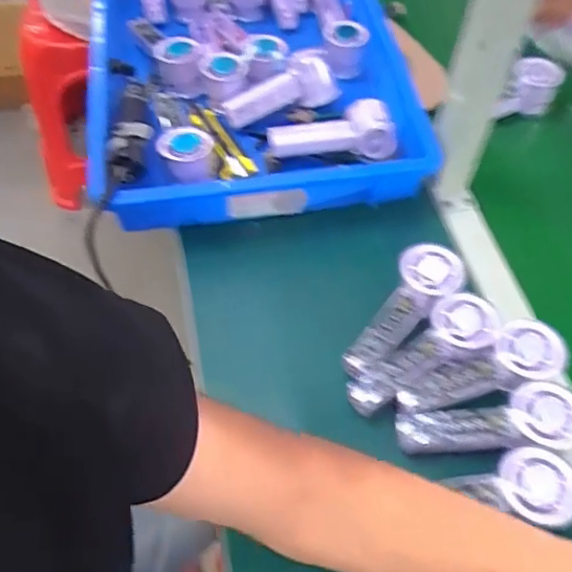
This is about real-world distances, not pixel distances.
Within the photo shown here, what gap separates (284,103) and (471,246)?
0.990ft

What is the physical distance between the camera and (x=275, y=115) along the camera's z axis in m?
0.749

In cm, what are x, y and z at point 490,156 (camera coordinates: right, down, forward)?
(29.1, -18.4, 81.1)

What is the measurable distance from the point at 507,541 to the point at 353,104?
0.514 metres

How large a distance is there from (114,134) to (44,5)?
3.212 ft

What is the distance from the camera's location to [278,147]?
0.712 meters

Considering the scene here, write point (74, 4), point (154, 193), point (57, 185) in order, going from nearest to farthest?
point (154, 193) → point (74, 4) → point (57, 185)

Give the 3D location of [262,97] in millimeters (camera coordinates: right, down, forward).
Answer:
(-30, -242, 747)

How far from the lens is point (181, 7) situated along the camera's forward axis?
89.5cm

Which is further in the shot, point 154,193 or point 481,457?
point 154,193

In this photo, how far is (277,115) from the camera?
2.460ft

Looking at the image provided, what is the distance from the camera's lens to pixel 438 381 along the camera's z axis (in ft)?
1.736

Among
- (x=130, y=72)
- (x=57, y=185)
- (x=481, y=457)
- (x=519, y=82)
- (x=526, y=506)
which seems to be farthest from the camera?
(x=57, y=185)

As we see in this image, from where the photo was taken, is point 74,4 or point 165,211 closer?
point 165,211

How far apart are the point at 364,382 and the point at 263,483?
20.7 centimetres

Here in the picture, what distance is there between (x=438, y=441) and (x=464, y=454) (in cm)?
2.9

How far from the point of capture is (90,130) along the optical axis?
0.630 m

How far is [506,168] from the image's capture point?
0.836 m

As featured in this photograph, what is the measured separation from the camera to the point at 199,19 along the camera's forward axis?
891mm

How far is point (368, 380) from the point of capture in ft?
1.760

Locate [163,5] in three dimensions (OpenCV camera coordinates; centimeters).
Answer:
(-19.2, -44.1, 91.2)

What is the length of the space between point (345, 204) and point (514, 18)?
26.8 cm
